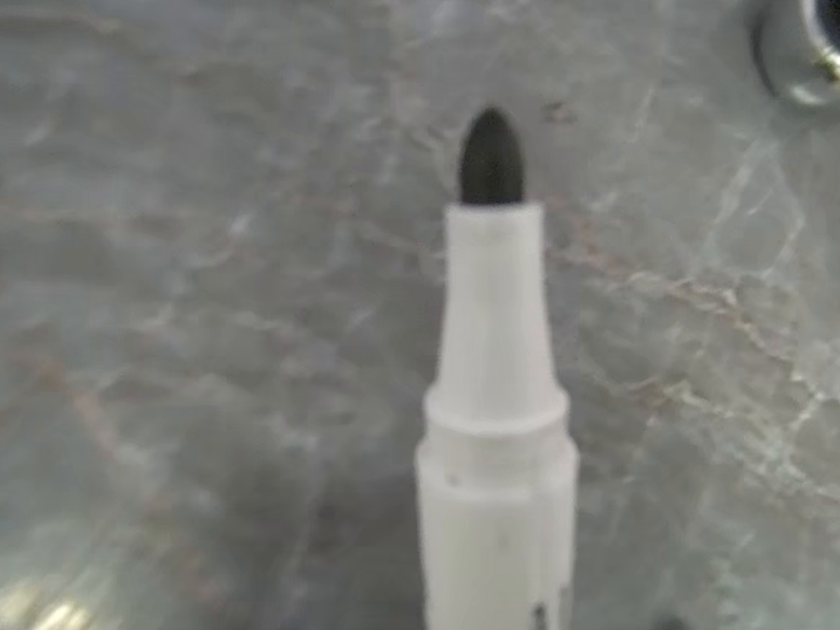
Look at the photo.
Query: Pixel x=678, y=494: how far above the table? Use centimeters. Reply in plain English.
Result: It's 0.0 cm up.
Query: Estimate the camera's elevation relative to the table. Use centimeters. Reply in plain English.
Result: It's 9.6 cm up.
